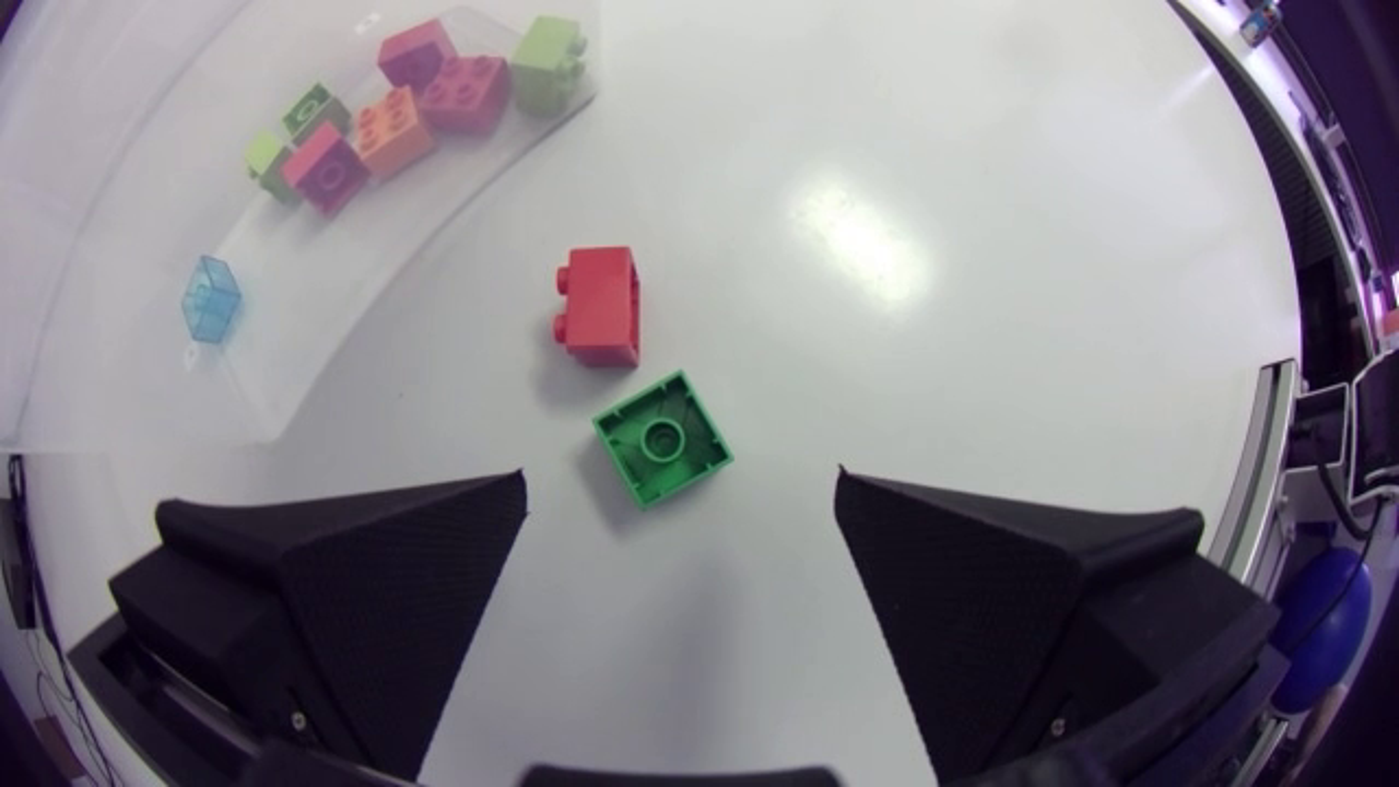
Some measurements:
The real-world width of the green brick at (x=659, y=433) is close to 3.2 centimeters.
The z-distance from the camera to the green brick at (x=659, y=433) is 15.3 centimeters.
